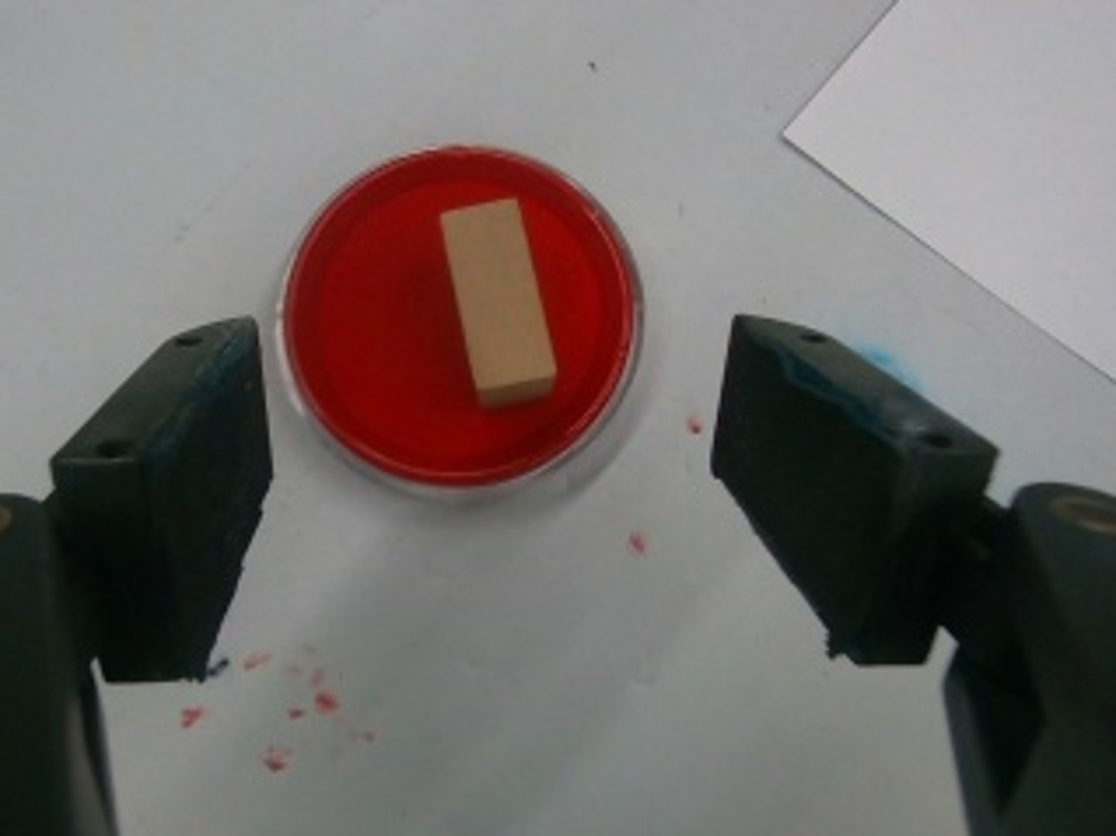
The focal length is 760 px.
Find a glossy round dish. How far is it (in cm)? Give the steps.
Location: (379, 351)
Edges: (285, 318), (634, 318)
Span in the image = 634 - 285 = 349 px
Actual span ~ 7.5 cm
Depth = focal length * actual span / span in the image = 760 * 7.5 / 349 = 16.3 cm
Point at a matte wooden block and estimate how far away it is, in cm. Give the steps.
Location: (495, 302)
Edges: (460, 311), (538, 293)
Span in the image = sqrt((538 - 460)**2 + (311 - 293)**2) = 80 px
Actual span ~ 1.5 cm
Depth = focal length * actual span / span in the image = 760 * 1.5 / 80 = 14.2 cm
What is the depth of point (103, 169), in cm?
19.1
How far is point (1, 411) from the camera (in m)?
0.18
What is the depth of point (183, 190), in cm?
18.8
